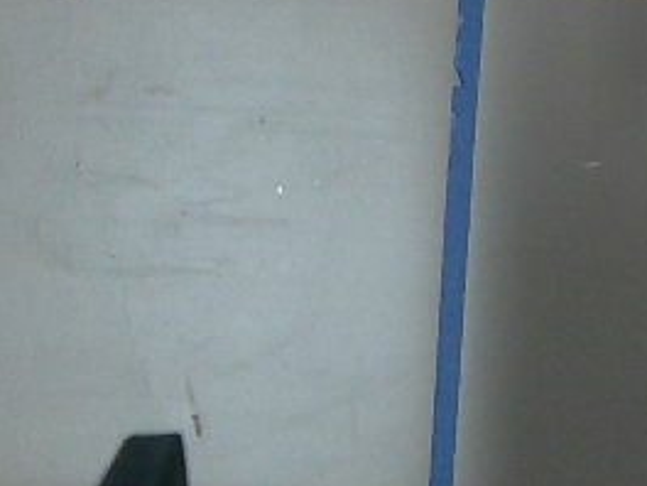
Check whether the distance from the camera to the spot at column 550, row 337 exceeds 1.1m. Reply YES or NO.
NO
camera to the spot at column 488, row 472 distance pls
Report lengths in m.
0.476
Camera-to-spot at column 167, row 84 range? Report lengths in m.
0.452
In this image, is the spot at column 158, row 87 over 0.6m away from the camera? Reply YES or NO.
NO
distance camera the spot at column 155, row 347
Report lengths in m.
0.482
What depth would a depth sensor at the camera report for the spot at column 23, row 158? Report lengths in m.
0.469
